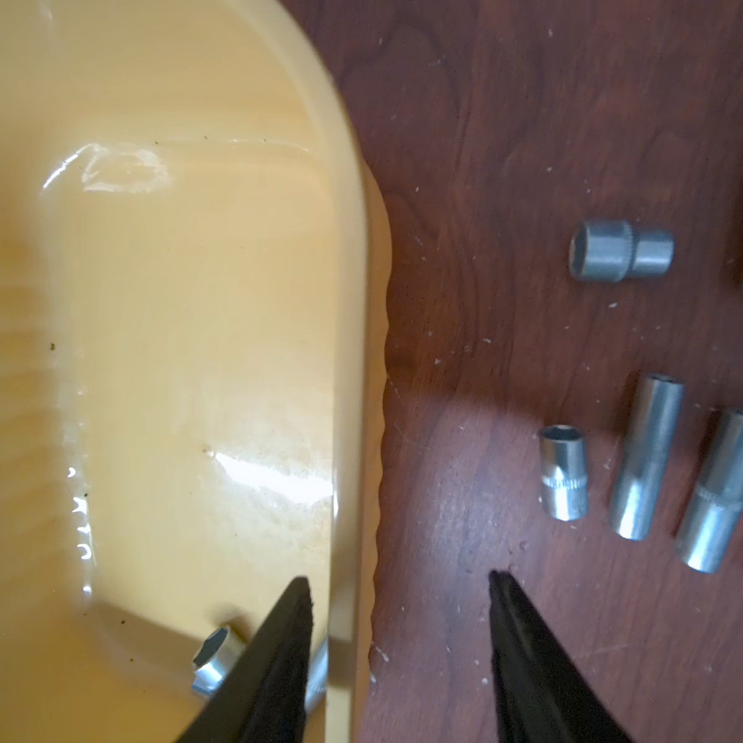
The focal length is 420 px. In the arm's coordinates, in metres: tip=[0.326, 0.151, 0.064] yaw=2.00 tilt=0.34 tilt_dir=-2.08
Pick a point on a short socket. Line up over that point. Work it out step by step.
Short socket: at (613, 251)
Where the gripper would land: (443, 489)
Error right in the image ≈ 0.044 m
Error up in the image ≈ 0.075 m
Image right, in the arm's axes = (cos(yaw), sin(yaw)) = (cos(2.00), sin(2.00)) = (-0.416, 0.909)
Image up, in the arm's axes = (-sin(yaw), cos(yaw)) = (-0.909, -0.416)
Move = error right * image right + error up * image up = 0.044 * (-0.416, 0.909) + 0.075 * (-0.909, -0.416) = (-0.086, 0.009) m
Target = tip + move = (0.326, 0.151) + (-0.086, 0.009) = (0.240, 0.160) m
Distance to move = sqrt((-0.086)^2 + 0.009^2) = 0.086 m
Already lined up (within 0.02 m)? 0.086 >= 0.02, so no
